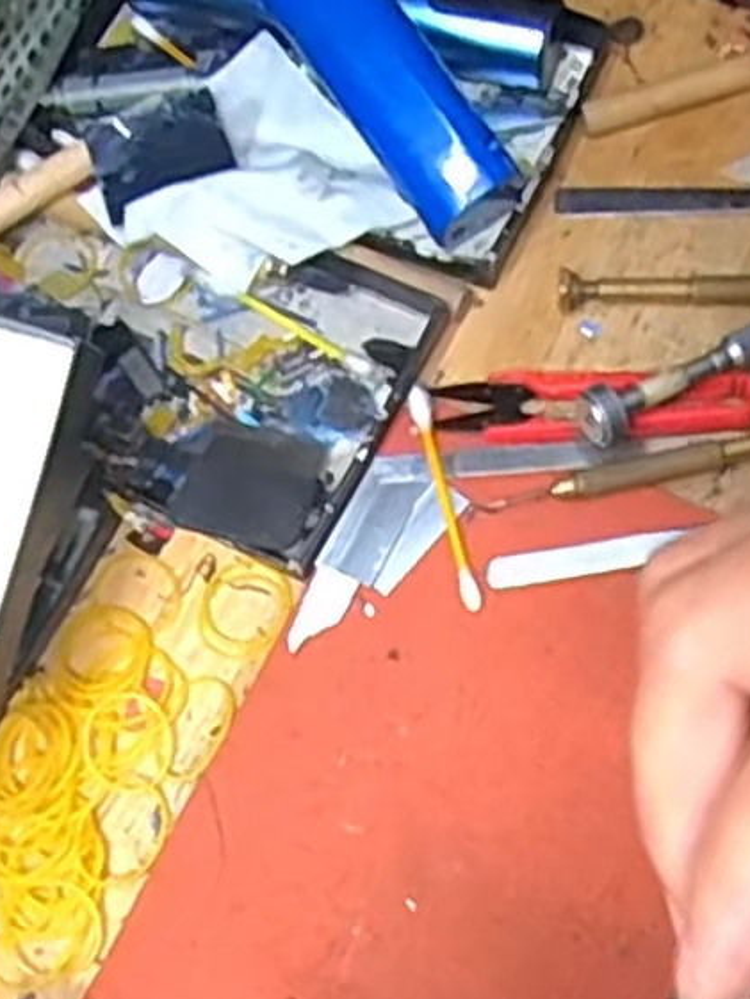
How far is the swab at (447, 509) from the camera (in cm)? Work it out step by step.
Opposite edges: (414, 386), (477, 612)
Physical span ≈ 7.1 cm
Apparent span = sqrt((477 - 414)^2 + (612 - 386)^2) = 235 px
Focal length ≈ 1230 px
Depth = focal length * physical span / apparent span = 1230 * 7.1 / 235 = 37.2 cm
